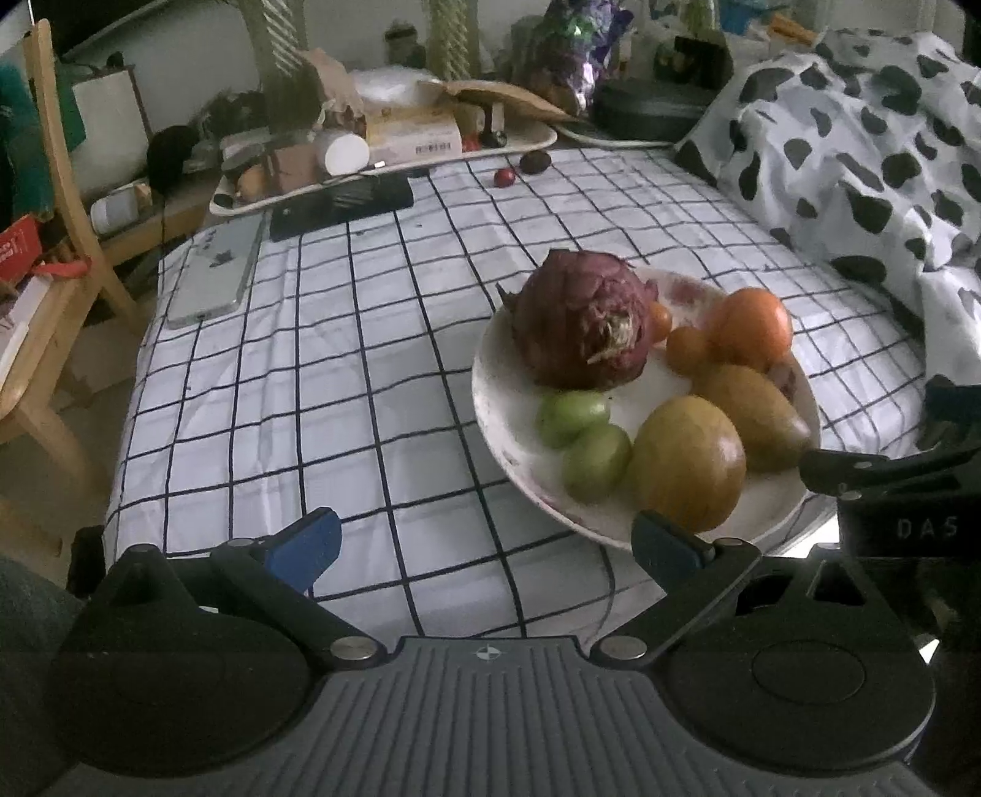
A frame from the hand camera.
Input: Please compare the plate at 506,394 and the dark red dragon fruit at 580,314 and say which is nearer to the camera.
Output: The dark red dragon fruit
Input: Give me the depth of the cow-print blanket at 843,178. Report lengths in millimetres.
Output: 334 millimetres
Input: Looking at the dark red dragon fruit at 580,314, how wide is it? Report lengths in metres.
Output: 0.073 metres
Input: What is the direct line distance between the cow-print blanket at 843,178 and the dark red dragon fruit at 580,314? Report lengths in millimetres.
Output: 420 millimetres
